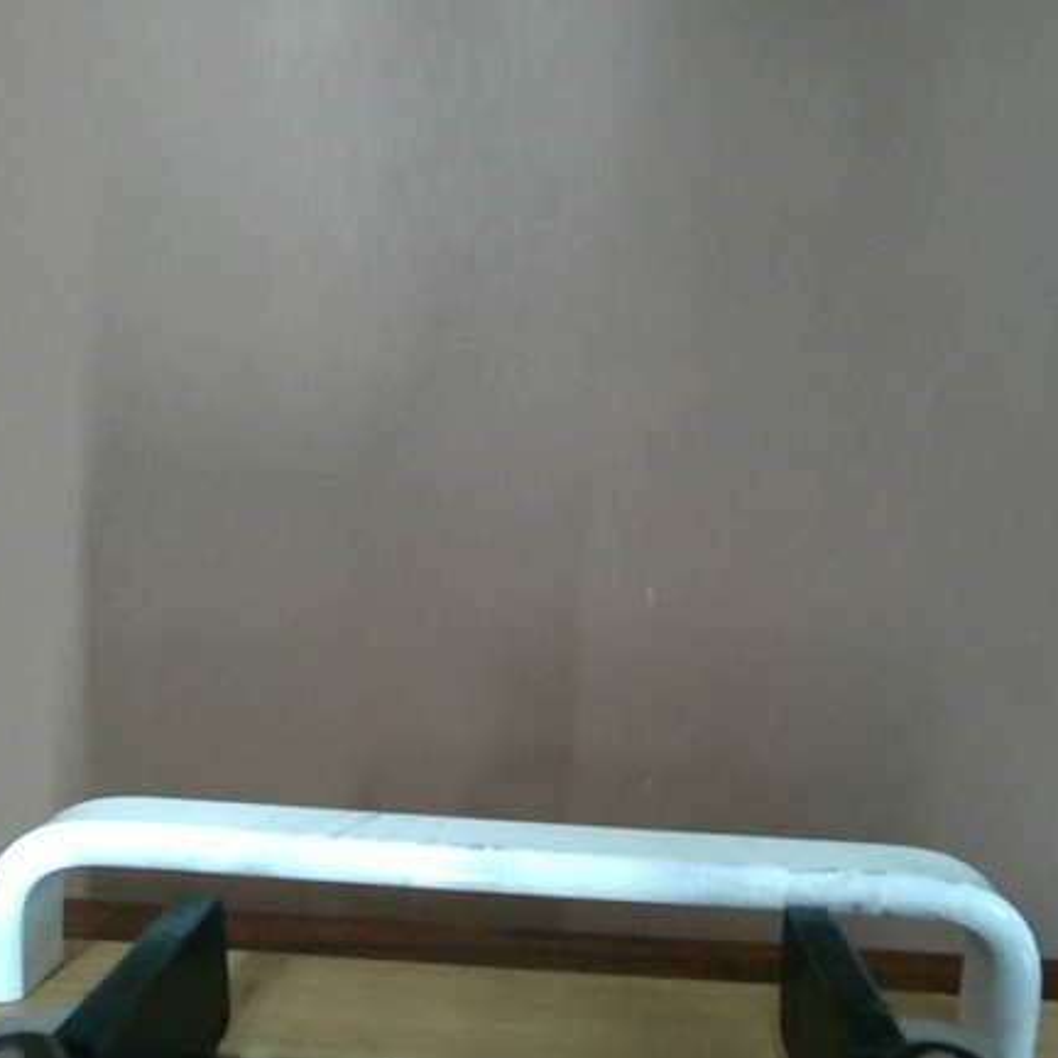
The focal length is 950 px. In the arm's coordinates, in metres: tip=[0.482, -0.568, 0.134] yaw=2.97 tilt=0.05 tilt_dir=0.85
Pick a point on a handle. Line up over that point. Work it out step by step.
Handle: pixel (505, 853)
Going straight down, the gripper lands at: (541, 731)
Offset right in the image ≈ 0.003 m
Offset up in the image ≈ 0.025 m, ignoring height (the point only appears below the landing spot because of the viewpoint)
Image right, in the arm's axes = (cos(yaw), sin(yaw)) = (cos(2.97), sin(2.97)) = (-0.985, 0.171)
Image up, in the arm's axes = (-sin(yaw), cos(yaw)) = (-0.171, -0.985)
Move = offset right × image right + offset up × image up = 0.003 × (-0.985, 0.171) + 0.025 × (-0.171, -0.985) = (-0.007, -0.024) m
New position = tip + move = (0.482, -0.568) + (-0.007, -0.024) = (0.475, -0.592) m
Distance to move = √((-0.007)² + (-0.024)²) = 0.025 m
Lined up before the move (within 0.02 m)? 0.025 ≥ 0.02, so no
